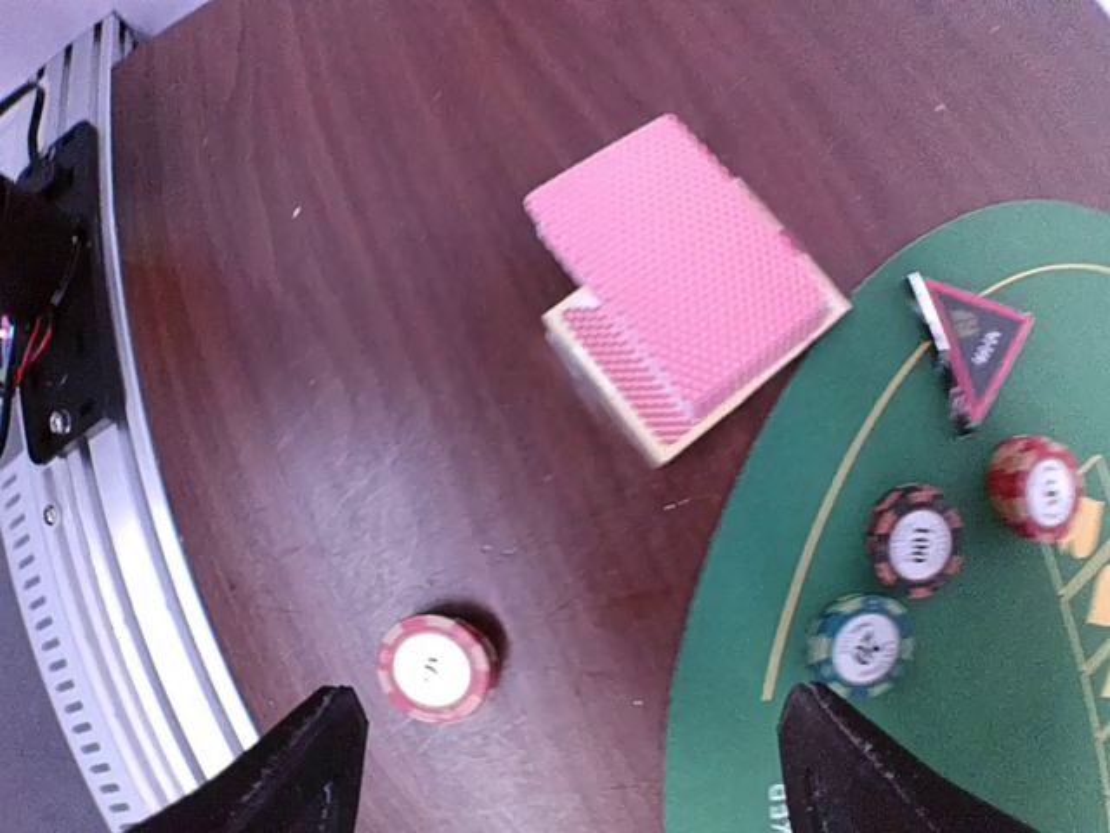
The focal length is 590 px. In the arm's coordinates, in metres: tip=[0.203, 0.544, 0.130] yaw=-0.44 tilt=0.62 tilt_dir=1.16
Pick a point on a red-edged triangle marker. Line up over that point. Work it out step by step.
Red-edged triangle marker: pixel (980, 334)
Going straight down, the gripper lands at: (580, 630)
Gap right in the image: about 0.168 m
Gap up in the image: about 0.103 m
Image right, in the arm's axes = (cos(yaw), sin(yaw)) = (cos(-0.44), sin(-0.44)) = (0.905, -0.426)
Image up, in the arm's axes = (-sin(yaw), cos(yaw)) = (0.426, 0.905)
Move = gap right * image right + gap up * image up = 0.168 * (0.905, -0.426) + 0.103 * (0.426, 0.905) = (0.196, 0.022) m
Goal = tip + move = (0.203, 0.544) + (0.196, 0.022) = (0.399, 0.566) m
Distance to move = sqrt(0.196^2 + 0.022^2) = 0.197 m
Lined up before the move (within 0.02 m)? 0.197 >= 0.02, so no
